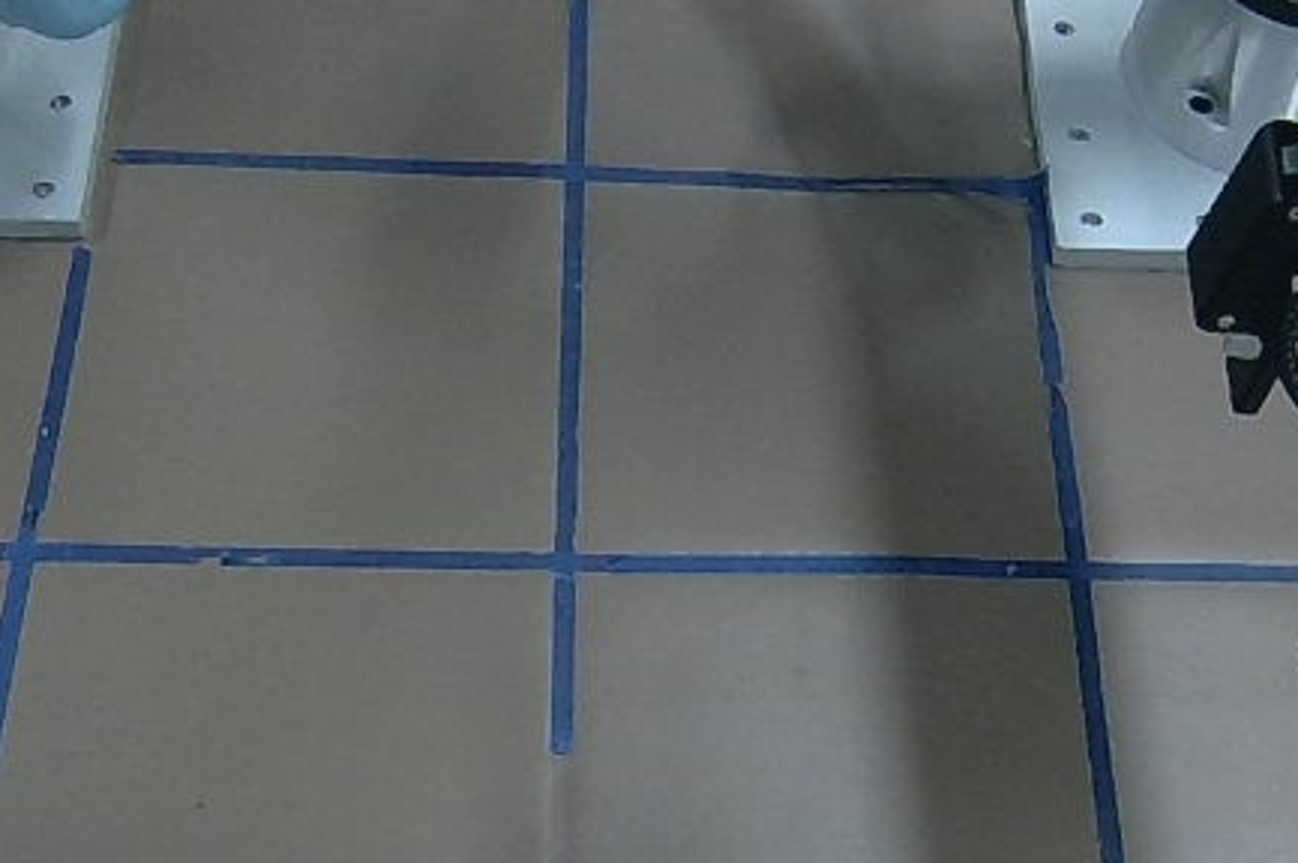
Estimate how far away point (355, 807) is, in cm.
90.3
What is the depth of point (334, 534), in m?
0.97
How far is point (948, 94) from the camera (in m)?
1.14
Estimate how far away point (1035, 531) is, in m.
0.99
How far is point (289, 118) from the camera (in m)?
1.10
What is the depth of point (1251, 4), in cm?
103.2
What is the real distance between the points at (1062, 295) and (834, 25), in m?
0.21
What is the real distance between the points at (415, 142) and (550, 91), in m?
0.08
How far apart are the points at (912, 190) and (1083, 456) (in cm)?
18.6
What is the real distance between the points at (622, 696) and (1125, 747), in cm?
22.7
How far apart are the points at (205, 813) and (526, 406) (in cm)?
25.7
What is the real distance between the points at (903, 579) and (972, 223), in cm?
22.6
